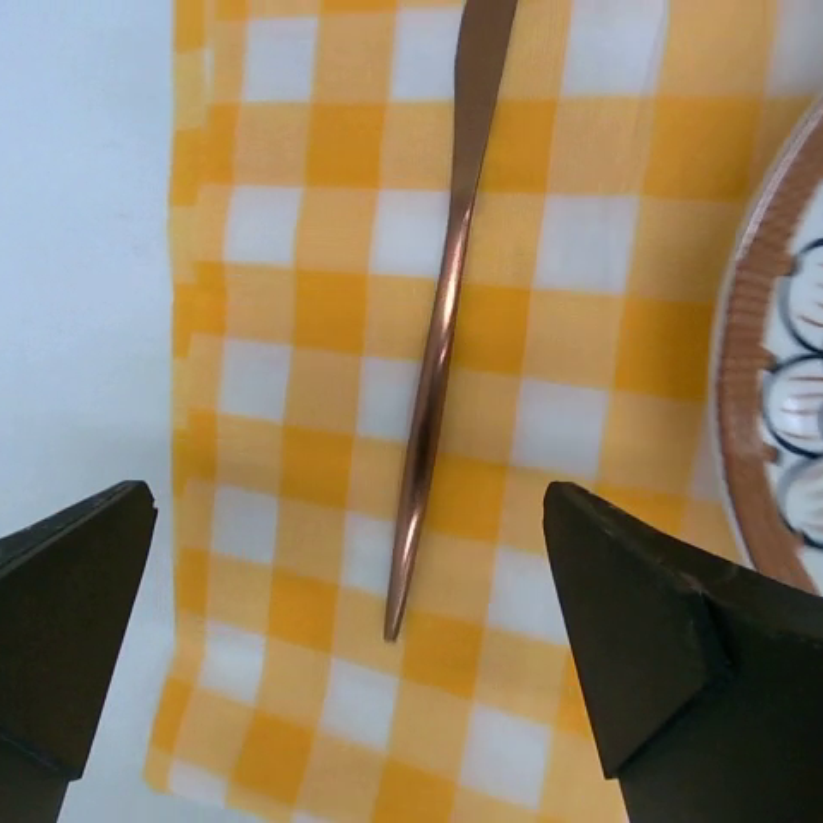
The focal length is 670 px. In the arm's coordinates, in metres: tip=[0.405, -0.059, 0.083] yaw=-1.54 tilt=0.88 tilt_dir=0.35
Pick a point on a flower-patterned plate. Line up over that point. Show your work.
Flower-patterned plate: at (822, 347)
Where the gripper would land: (436, 460)
Error right in the picture ~ 0.098 m
Error up in the picture ~ 0.032 m
Picture right, in the arm's axes = (cos(yaw), sin(yaw)) = (cos(-1.54), sin(-1.54)) = (0.031, -1.000)
Picture up, in the arm's axes = (-sin(yaw), cos(yaw)) = (1.000, 0.031)
Move = error right * picture right + error up * picture up = 0.098 * (0.031, -1.000) + 0.032 * (1.000, 0.031) = (0.035, -0.097) m
Goal = tip + move = (0.405, -0.059) + (0.035, -0.097) = (0.440, -0.156) m
Distance to move = sqrt(0.035**2 + (-0.097)**2) = 0.103 m
Lined up before moving (within 0.02 m)? 0.103 >= 0.02, so no
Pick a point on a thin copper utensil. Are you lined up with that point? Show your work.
Thin copper utensil: at (487, 67)
Where the gripper would land: (436, 460)
Error right in the picture ~ 0.017 m
Error up in the picture ~ 0.113 m
Picture right, in the arm's axes = (cos(yaw), sin(yaw)) = (cos(-1.54), sin(-1.54)) = (0.031, -1.000)
Picture up, in the arm's axes = (-sin(yaw), cos(yaw)) = (1.000, 0.031)
Move = error right * picture right + error up * picture up = 0.017 * (0.031, -1.000) + 0.113 * (1.000, 0.031) = (0.114, -0.013) m
Goal = tip + move = (0.405, -0.059) + (0.114, -0.013) = (0.519, -0.072) m
Distance to move = sqrt(0.114**2 + (-0.013)**2) = 0.115 m
Lined up (within 0.02 m)? 0.115 >= 0.02, so no
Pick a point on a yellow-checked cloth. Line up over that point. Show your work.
Yellow-checked cloth: at (647, 112)
Where the gripper would land: (436, 460)
Error right in the picture ~ 0.059 m
Error up in the picture ~ 0.094 m
Picture right, in the arm's axes = (cos(yaw), sin(yaw)) = (cos(-1.54), sin(-1.54)) = (0.031, -1.000)
Picture up, in the arm's axes = (-sin(yaw), cos(yaw)) = (1.000, 0.031)
Move = error right * picture right + error up * picture up = 0.059 * (0.031, -1.000) + 0.094 * (1.000, 0.031) = (0.096, -0.056) m
Goal = tip + move = (0.405, -0.059) + (0.096, -0.056) = (0.501, -0.115) m
Distance to move = sqrt(0.096**2 + (-0.056)**2) = 0.111 m
Lined up before moving (within 0.02 m)? 0.111 >= 0.02, so no
